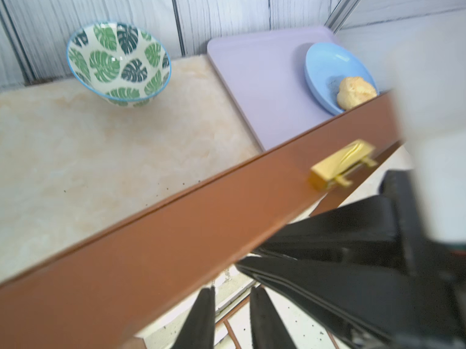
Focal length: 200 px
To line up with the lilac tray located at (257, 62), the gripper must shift right.
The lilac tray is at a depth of 40.8 centimetres.
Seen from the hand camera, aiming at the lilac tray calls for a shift up.
